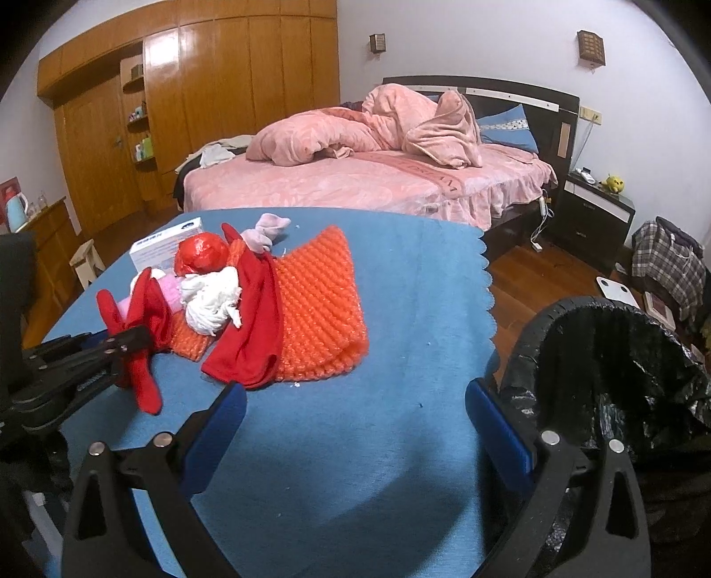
Work out how far point (323, 76) is from point (257, 269).
A: 123 cm B: 362 cm C: 72 cm D: 211 cm
B: 362 cm

Quick check: how far is point (539, 491) from point (174, 403)?
A: 33 cm B: 22 cm
B: 22 cm

How far is point (174, 403) from where the picture was taken?
A: 17 cm B: 37 cm C: 25 cm
A: 17 cm

how far point (301, 198) from point (421, 311)
A: 217 cm B: 81 cm C: 133 cm D: 50 cm
D: 50 cm

What's the distance to point (421, 311) from the camera position?
A: 74 cm B: 24 cm C: 42 cm
B: 24 cm

